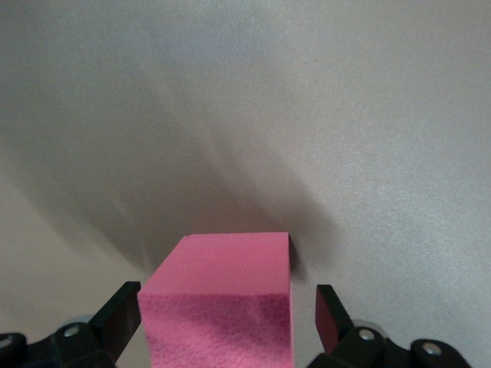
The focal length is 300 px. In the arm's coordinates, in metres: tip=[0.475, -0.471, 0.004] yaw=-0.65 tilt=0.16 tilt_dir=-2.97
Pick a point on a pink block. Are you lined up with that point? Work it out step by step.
Pink block: at (223, 307)
Where the gripper would land: (232, 288)
Error right in the image ≈ 0.007 m, ignoring height (the point only appears left of the landing spot because of the viewpoint)
Error up in the image ≈ 0.028 m, ignoring height (the point only appears below the landing spot because of the viewpoint)
Image right, in the arm's axes = (cos(yaw), sin(yaw)) = (cos(-0.65), sin(-0.65)) = (0.796, -0.605)
Image up, in the arm's axes = (-sin(yaw), cos(yaw)) = (0.605, 0.796)
Move = error right · image right + error up · image up = 0.007 · (0.796, -0.605) + 0.028 · (0.605, 0.796) = (0.023, 0.018) m
Goal = tip + move = (0.475, -0.471) + (0.023, 0.018) = (0.498, -0.453) m
Length of the move = √(0.023² + 0.018²) = 0.029 m
Lined up (within 0.02 m)? 0.029 ≥ 0.02, so no
